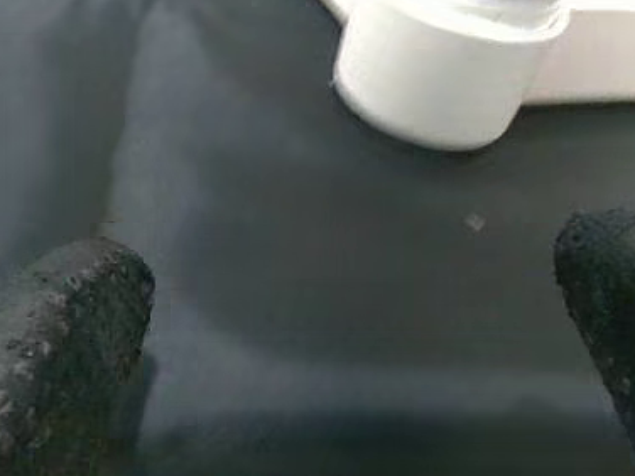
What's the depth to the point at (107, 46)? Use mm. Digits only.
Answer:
191
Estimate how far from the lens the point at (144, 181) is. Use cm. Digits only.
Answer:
15.8
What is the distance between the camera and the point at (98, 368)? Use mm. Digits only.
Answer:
78
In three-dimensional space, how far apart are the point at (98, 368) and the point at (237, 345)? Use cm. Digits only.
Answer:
5.7
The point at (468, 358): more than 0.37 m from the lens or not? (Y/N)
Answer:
N
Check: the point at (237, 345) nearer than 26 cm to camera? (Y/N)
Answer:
Y
